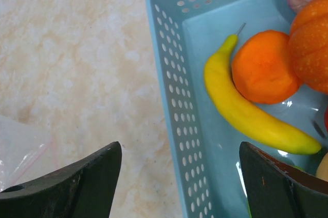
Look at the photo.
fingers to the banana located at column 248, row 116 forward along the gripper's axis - 7 cm.
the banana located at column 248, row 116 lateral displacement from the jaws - 7 cm right.
